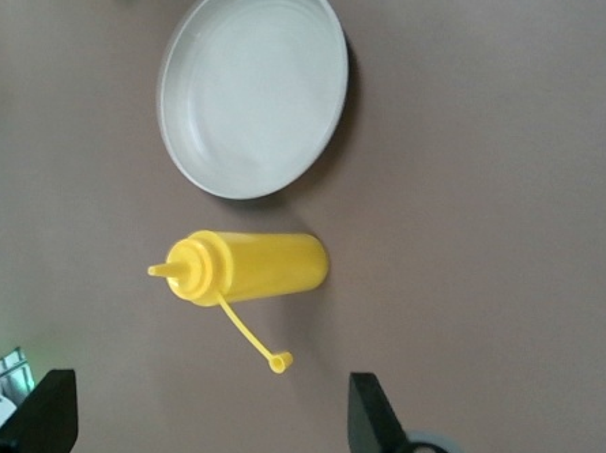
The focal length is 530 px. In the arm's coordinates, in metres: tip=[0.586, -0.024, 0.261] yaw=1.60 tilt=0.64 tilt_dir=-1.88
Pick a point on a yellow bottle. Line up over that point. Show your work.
Yellow bottle: at (213, 270)
Where the gripper would land: (444, 303)
Gap right in the image ≈ -0.091 m
Gap up in the image ≈ 0.030 m
Image right, in the arm's axes = (cos(yaw), sin(yaw)) = (cos(1.60), sin(1.60)) = (-0.029, 1.000)
Image up, in the arm's axes = (-sin(yaw), cos(yaw)) = (-1.000, -0.029)
Move = gap right * image right + gap up * image up = -0.091 * (-0.029, 1.000) + 0.030 * (-1.000, -0.029) = (-0.027, -0.092) m
New position = tip + move = (0.586, -0.024) + (-0.027, -0.092) = (0.559, -0.116) m
Distance to move = sqrt((-0.027)^2 + (-0.092)^2) = 0.096 m
Lined up already (within 0.02 m)? 0.096 >= 0.02, so no
